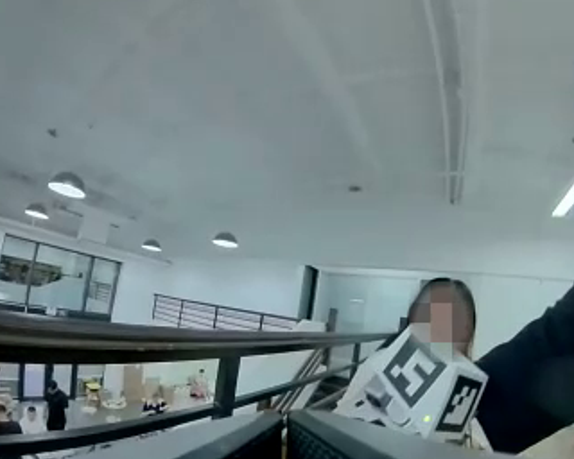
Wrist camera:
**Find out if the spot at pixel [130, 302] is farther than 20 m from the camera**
No

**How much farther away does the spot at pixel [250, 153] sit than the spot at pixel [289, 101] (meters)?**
1.21

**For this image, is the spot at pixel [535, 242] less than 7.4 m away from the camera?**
Yes

